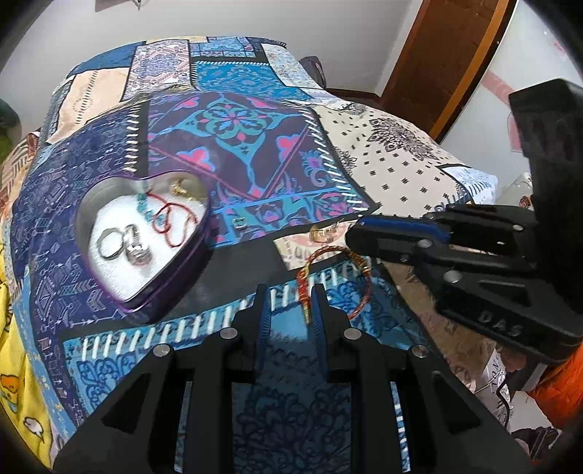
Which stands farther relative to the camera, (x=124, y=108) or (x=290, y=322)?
(x=124, y=108)

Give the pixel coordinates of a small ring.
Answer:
[239, 223]

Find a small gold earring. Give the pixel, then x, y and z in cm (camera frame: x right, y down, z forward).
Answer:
[322,231], at (2.4, -0.3, 18.1)

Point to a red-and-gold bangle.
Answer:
[335,277]

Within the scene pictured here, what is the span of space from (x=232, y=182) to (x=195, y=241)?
3.22 inches

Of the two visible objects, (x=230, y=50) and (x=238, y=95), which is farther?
(x=230, y=50)

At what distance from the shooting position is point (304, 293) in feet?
0.473

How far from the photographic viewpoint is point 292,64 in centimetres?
54.6

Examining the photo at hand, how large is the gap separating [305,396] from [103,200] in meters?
0.186

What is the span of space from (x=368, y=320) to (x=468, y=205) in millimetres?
108

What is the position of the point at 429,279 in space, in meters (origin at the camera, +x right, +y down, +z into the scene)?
(0.057, 0.018, 0.080)

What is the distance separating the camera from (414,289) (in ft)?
0.536

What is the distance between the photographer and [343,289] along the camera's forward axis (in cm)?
15.3

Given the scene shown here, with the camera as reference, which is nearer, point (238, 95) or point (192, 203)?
point (192, 203)

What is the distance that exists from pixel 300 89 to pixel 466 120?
0.925 m

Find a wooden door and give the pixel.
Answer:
[443,62]

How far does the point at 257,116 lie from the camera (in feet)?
0.721

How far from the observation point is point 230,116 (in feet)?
0.685

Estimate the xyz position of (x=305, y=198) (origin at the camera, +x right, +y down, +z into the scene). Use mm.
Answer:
(12, -33, 201)

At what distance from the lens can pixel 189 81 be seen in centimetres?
39.2

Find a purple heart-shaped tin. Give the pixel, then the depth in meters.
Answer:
(172, 288), 0.111 meters

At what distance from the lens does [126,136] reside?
0.549ft
